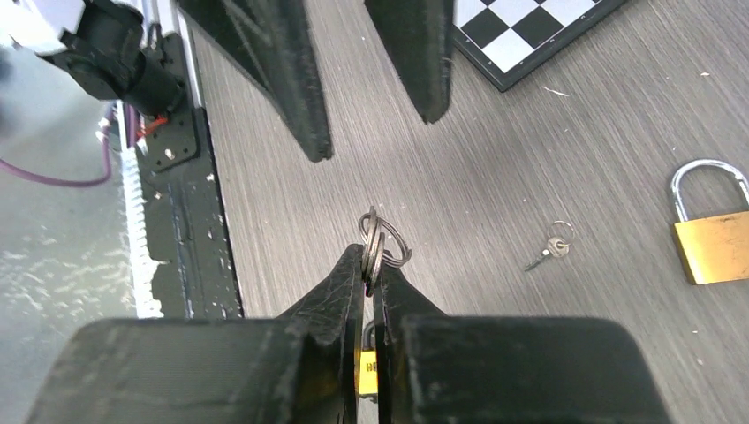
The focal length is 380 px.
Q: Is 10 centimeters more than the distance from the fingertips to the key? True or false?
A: false
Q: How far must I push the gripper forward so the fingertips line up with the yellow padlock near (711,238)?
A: 9.1 centimeters
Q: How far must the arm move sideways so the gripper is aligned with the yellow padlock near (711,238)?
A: right by 26.4 centimeters
